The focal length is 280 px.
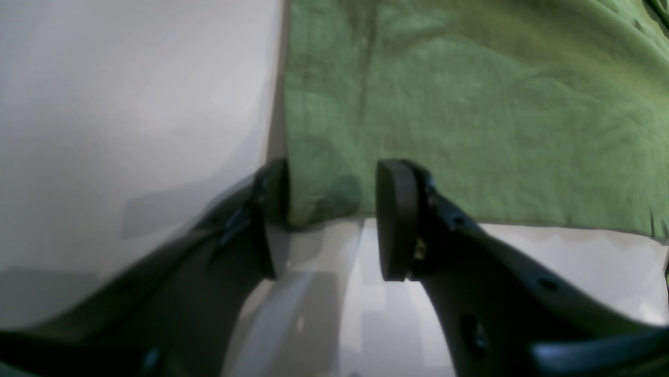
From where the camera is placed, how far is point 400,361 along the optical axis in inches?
5.13
